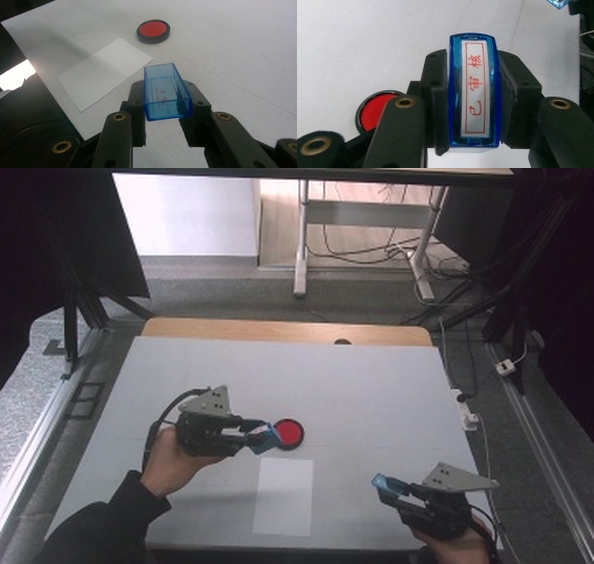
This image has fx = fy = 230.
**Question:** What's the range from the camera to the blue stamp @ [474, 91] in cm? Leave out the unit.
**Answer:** 9.8

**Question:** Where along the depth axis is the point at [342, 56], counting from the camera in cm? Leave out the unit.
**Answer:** 33.2

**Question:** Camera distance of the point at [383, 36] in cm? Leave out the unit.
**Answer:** 36.1

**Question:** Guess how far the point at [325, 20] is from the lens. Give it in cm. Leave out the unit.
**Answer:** 37.7

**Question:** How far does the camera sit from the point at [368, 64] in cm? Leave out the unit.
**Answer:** 32.4

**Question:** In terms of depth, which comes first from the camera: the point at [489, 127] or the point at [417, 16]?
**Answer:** point at [489, 127]

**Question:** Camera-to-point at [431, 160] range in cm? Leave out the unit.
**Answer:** 24.5

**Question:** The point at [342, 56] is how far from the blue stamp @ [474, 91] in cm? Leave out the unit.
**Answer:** 28.6

